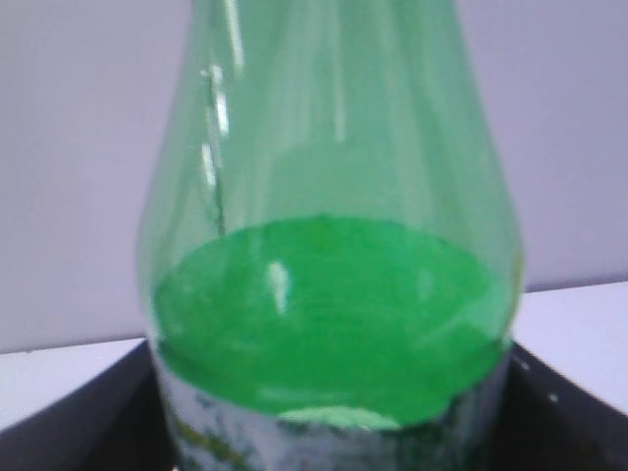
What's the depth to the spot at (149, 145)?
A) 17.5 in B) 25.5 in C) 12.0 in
C
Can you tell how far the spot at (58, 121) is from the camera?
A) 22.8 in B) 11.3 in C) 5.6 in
B
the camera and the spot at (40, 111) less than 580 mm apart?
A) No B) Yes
B
